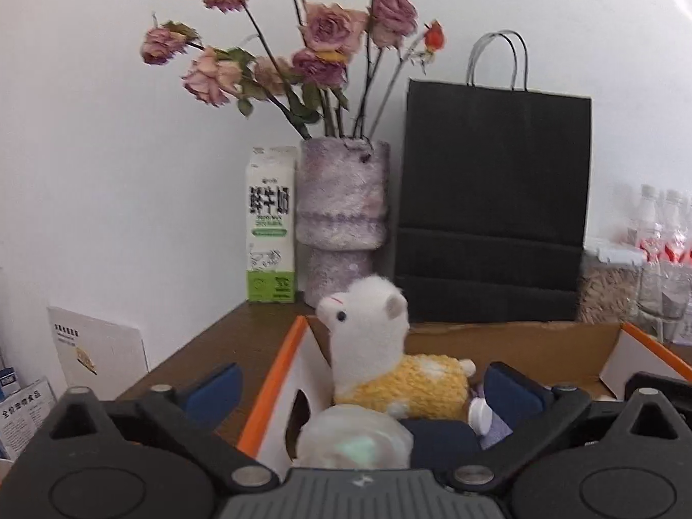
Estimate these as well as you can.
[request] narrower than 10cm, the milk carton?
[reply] yes
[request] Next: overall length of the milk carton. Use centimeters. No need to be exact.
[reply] 23cm end to end.
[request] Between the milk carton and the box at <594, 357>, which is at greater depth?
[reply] Looks like the milk carton.
